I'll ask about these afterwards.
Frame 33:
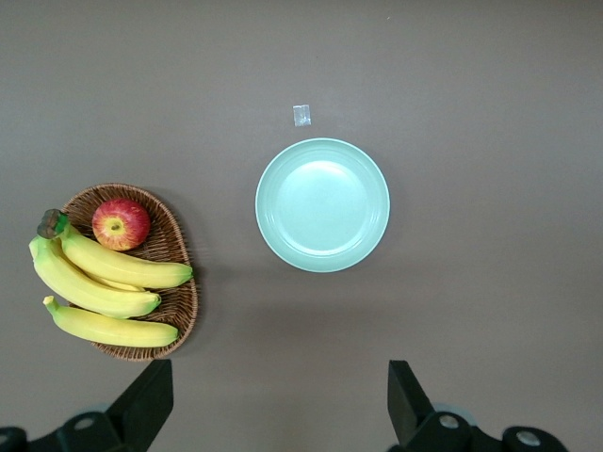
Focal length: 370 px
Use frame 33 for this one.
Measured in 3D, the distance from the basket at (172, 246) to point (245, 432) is 336 millimetres.
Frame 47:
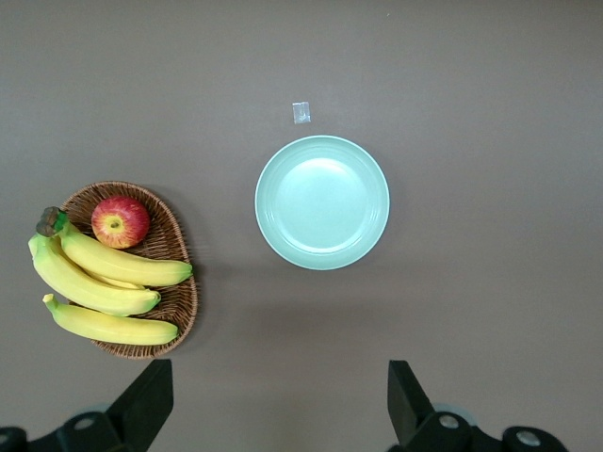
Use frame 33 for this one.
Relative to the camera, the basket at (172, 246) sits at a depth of 564 millimetres.
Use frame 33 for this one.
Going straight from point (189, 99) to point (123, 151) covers 132 millimetres.
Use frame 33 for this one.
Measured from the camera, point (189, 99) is 549 millimetres away.
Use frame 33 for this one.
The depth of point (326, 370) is 593 millimetres.
